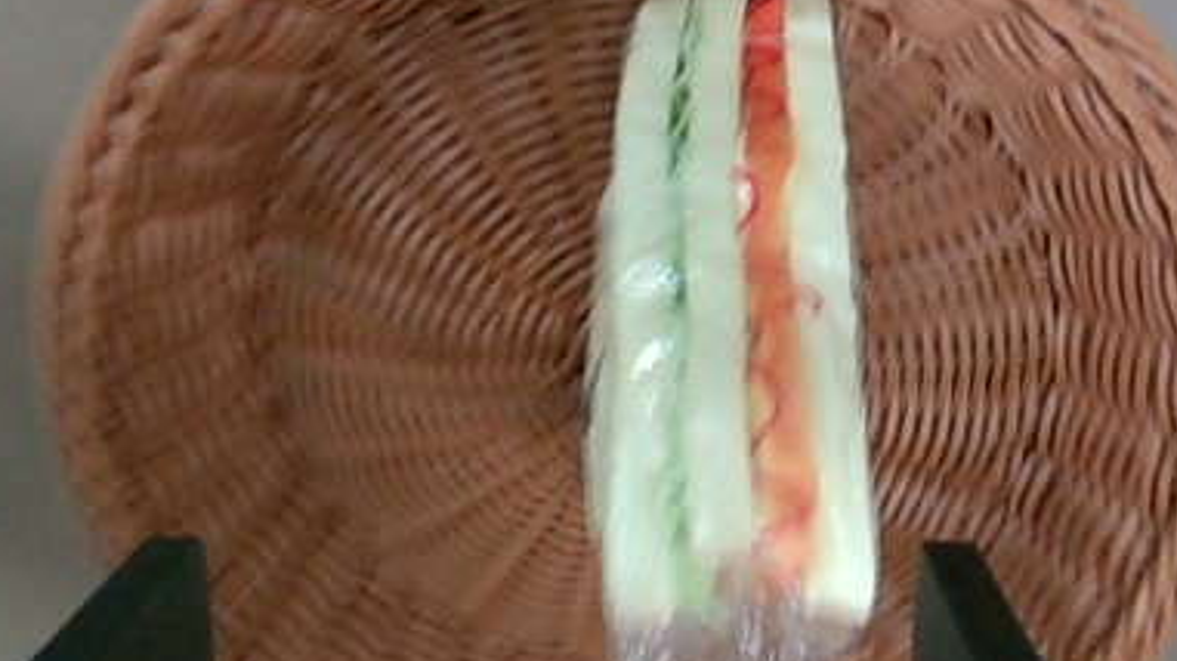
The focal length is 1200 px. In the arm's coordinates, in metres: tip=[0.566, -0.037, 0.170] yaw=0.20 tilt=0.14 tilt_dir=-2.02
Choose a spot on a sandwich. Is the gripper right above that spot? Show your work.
Sandwich: at (727, 328)
Going straight down, the gripper lands at: (631, 326)
Error right in the image ≈ 0.019 m
Error up in the image ≈ 0.000 m
Image right, in the arm's axes = (cos(yaw), sin(yaw)) = (cos(0.20), sin(0.20)) = (0.980, 0.199)
Image up, in the arm's axes = (-sin(yaw), cos(yaw)) = (-0.199, 0.980)
Move = error right · image right + error up · image up = 0.019 · (0.980, 0.199) + 0.000 · (-0.199, 0.980) = (0.019, 0.004) m
New position = tip + move = (0.566, -0.037) + (0.019, 0.004) = (0.585, -0.033) m
Distance to move = √(0.019² + 0.004²) = 0.019 m
Lined up (within 0.02 m)? 0.019 < 0.02, so yes
